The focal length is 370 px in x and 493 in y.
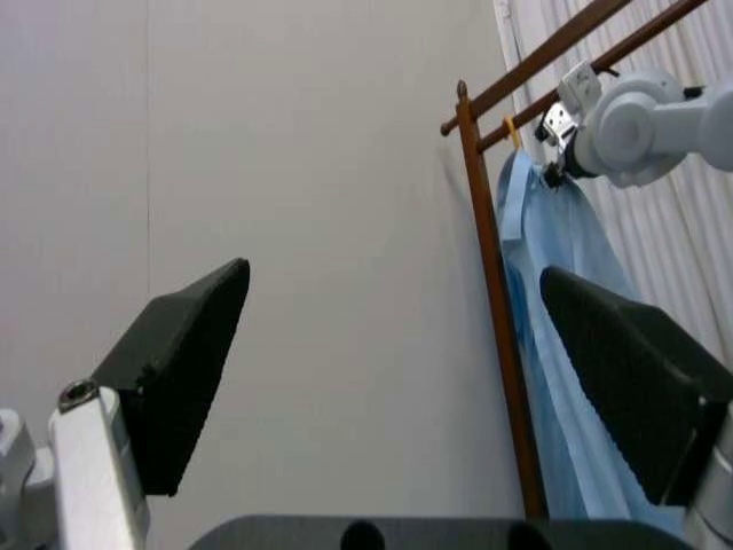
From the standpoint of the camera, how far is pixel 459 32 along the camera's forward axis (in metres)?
1.148

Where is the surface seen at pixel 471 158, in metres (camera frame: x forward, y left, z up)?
(0.903, -0.267, 0.219)

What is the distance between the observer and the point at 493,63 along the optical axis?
1221mm

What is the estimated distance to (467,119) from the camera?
902 millimetres

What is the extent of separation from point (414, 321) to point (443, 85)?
0.542 meters

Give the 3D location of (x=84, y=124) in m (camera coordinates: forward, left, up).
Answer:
(0.529, 0.400, 0.166)

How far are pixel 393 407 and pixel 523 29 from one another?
1.082 meters

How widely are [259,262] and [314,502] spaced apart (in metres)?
0.320

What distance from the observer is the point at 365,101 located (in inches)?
34.12

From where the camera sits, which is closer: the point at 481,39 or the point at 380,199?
the point at 380,199

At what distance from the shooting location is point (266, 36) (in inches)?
28.99

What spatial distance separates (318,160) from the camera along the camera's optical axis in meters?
0.762

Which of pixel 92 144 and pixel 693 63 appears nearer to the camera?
pixel 92 144

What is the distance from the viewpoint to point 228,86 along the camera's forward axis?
67.2cm

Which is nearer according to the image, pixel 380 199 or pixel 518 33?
pixel 380 199

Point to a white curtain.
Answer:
(699,264)

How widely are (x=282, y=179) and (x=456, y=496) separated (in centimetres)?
61.8

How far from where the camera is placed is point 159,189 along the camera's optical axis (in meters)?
0.574
